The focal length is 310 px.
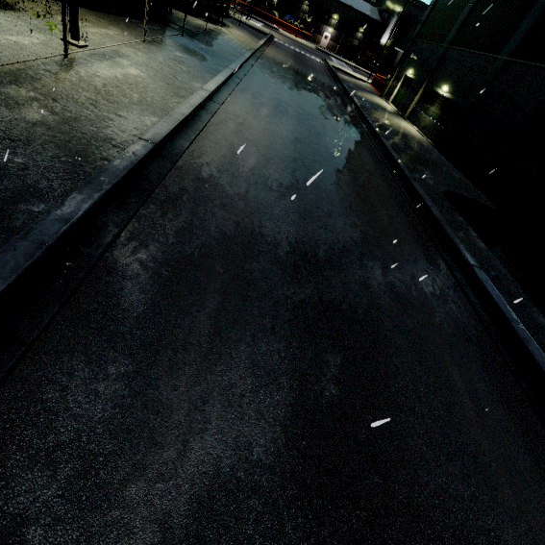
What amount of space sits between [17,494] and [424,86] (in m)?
29.8

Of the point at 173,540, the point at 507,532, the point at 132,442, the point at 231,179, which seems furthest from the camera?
the point at 231,179

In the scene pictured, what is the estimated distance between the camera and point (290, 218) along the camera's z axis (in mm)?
6249

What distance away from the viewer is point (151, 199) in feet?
16.4

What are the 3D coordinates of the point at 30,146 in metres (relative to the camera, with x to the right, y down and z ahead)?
(-4.10, -2.15, 5.14)

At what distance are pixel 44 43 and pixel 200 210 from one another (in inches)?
287

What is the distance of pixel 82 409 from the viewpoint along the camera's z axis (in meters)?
2.58

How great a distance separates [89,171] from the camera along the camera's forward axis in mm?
5258

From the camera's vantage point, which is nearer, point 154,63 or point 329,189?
point 329,189

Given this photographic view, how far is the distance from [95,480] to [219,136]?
7.72 meters

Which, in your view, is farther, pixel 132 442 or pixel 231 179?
pixel 231 179

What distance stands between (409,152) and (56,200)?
16.6 meters

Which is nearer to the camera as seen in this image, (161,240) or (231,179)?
(161,240)

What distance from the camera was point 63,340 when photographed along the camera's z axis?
2917mm

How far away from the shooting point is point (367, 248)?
258 inches

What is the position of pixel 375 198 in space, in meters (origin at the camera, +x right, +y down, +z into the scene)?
(3.01, -2.18, 8.97)

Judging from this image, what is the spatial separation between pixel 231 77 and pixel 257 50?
12007 millimetres

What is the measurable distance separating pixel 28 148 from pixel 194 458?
5596 mm

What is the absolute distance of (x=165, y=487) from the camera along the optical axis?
2421 mm

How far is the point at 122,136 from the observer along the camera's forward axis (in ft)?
21.5

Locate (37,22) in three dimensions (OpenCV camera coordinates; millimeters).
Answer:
(-6928, -7378, 8878)

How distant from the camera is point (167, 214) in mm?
4864

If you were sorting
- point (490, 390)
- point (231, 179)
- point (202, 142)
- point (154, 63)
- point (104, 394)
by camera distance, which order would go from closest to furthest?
point (104, 394) < point (490, 390) < point (231, 179) < point (202, 142) < point (154, 63)
